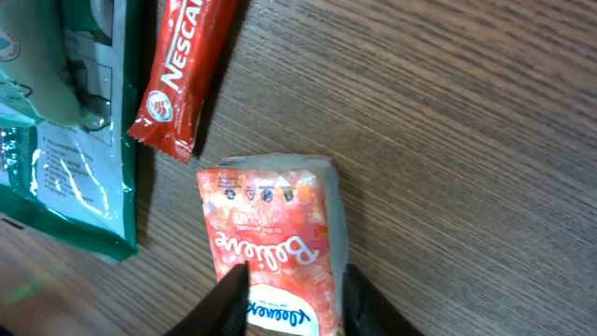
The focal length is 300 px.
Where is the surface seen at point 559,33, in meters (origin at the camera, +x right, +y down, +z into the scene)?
(0.080, -0.041, 0.091)

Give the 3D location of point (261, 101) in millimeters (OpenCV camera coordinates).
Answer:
(-14, -28, 130)

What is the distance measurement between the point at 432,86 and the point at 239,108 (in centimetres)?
7.8

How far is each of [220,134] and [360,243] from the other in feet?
0.265

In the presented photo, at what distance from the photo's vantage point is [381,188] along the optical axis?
124 mm

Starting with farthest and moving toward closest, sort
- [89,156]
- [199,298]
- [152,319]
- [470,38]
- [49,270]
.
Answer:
[49,270] → [152,319] → [199,298] → [89,156] → [470,38]

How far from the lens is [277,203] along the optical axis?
0.103m

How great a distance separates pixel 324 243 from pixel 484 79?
0.253 feet

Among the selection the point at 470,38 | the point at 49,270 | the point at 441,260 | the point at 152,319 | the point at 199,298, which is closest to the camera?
the point at 470,38

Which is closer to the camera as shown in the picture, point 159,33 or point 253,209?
point 253,209

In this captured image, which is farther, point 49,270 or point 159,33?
point 49,270

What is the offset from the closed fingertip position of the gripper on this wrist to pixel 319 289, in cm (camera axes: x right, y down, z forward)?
(0.9, 0.8, 1.2)

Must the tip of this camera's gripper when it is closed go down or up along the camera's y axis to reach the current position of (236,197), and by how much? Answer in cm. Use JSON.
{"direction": "up", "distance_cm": 2.4}

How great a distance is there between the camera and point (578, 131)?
0.318 ft

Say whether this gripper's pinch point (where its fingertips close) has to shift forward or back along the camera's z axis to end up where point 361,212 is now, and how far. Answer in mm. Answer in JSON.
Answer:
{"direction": "forward", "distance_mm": 35}

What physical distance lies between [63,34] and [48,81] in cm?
2.9

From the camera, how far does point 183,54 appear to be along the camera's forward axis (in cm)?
12.3

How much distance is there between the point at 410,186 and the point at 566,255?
59mm

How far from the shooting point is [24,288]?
0.249 m

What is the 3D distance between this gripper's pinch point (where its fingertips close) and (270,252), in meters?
0.016

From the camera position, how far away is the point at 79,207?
17.4 centimetres

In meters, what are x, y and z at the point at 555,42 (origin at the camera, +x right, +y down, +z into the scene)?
(0.080, -0.038, 0.092)

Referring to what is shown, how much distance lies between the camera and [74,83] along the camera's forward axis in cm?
14.6

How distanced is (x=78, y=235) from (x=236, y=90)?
137 millimetres

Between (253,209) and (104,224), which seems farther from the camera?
(104,224)

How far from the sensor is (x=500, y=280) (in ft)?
0.391

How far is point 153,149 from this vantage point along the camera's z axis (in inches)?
6.20
